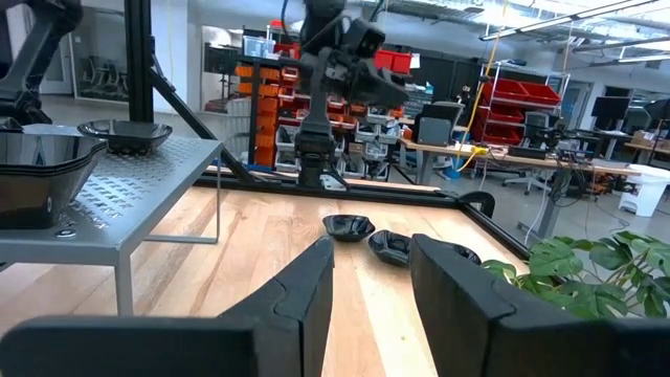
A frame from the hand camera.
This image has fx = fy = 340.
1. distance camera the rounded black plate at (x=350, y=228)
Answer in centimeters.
57.4 cm
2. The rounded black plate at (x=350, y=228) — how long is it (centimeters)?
8.3 cm
